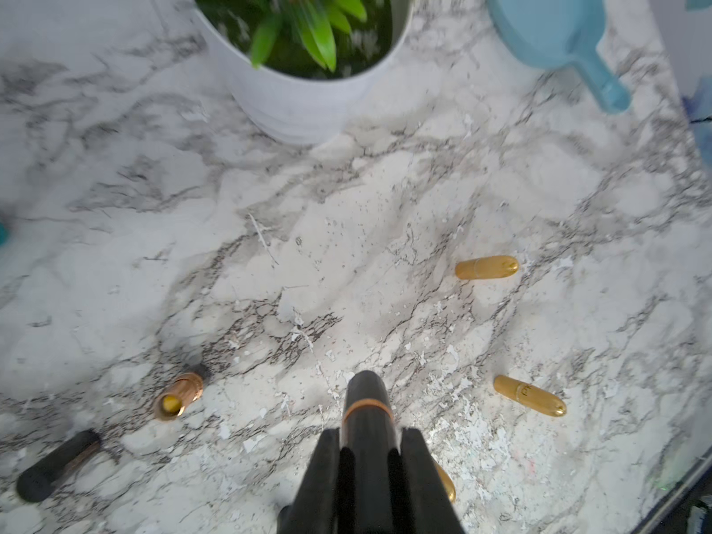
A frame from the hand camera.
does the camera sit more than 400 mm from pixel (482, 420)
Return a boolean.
false
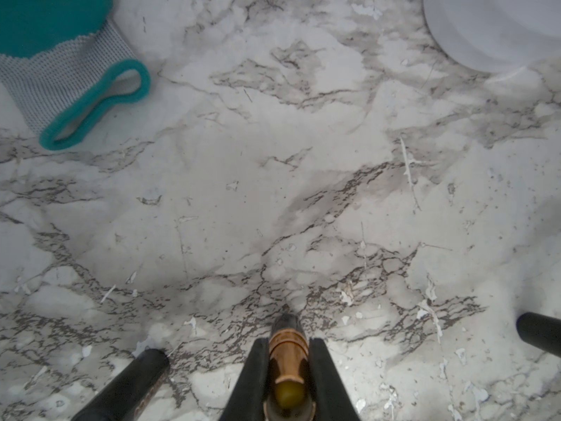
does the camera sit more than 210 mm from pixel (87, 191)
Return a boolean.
false
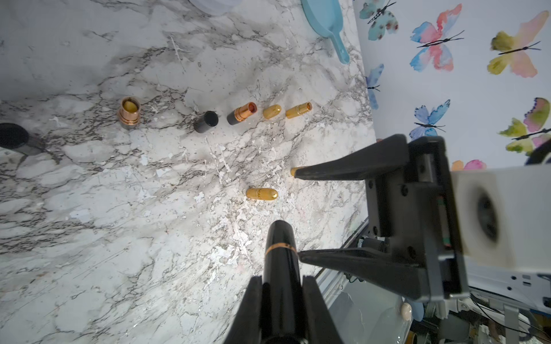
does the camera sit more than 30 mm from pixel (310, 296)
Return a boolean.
true
